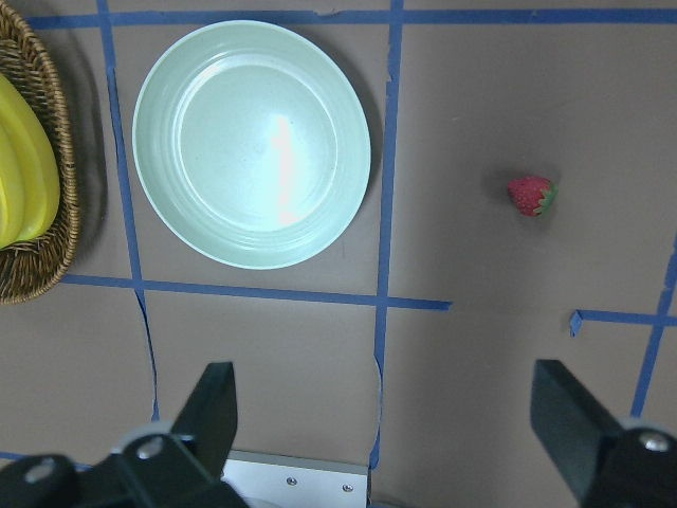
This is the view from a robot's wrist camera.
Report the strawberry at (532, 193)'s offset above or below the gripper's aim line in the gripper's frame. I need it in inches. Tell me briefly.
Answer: Shift 1.5 in up.
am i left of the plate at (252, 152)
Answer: Nope
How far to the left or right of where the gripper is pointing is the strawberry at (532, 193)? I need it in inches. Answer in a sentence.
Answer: Relative to the jaws, the side-to-side position of the strawberry at (532, 193) is 4.9 in to the right.
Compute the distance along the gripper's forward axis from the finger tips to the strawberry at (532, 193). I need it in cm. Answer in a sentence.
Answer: The remaining forward travel before the fingers are even with the strawberry at (532, 193) is 23.0 cm.
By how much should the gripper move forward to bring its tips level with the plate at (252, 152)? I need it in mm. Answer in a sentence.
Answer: The gripper's remaining advance to be level with the plate at (252, 152) is 271 mm.
